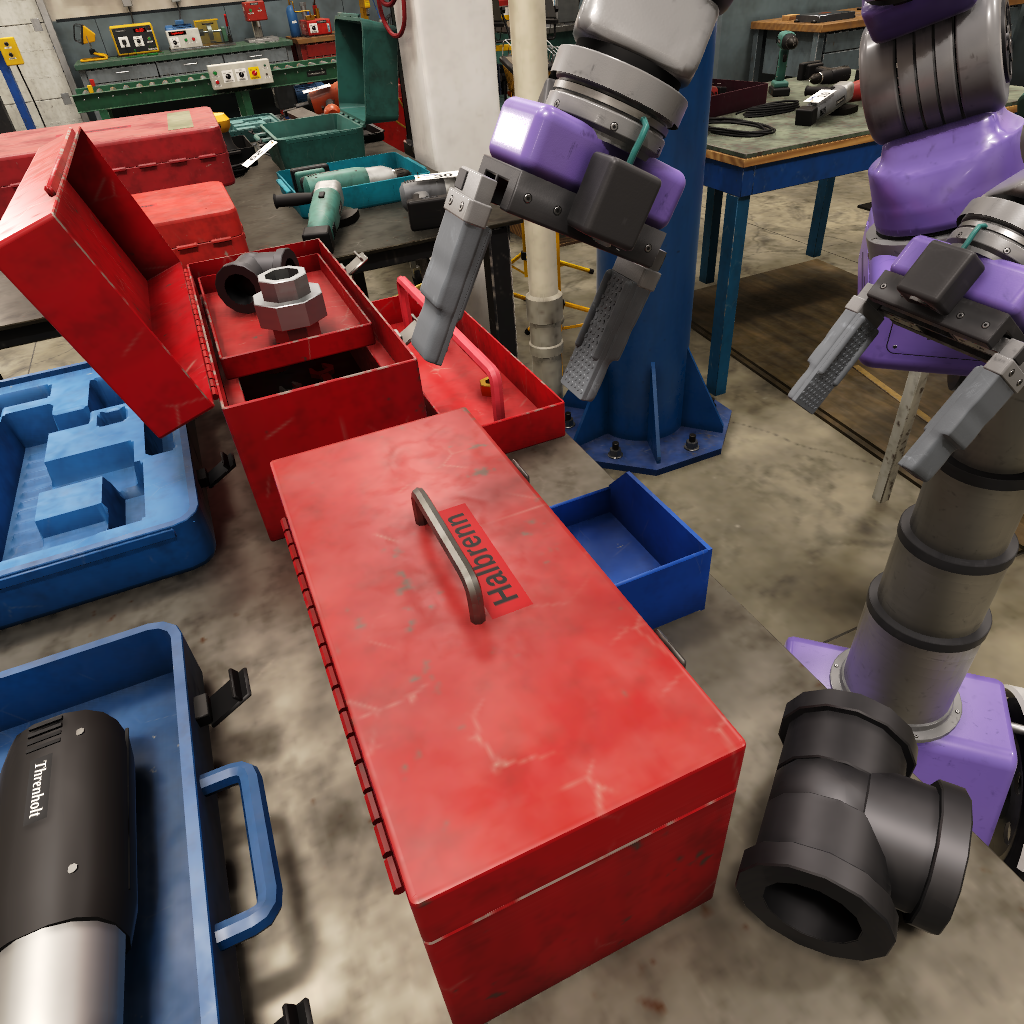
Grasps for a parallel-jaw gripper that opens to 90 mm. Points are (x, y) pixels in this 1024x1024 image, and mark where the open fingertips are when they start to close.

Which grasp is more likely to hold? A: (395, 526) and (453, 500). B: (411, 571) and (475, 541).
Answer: B

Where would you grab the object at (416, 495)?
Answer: [[425, 569], [469, 553]]

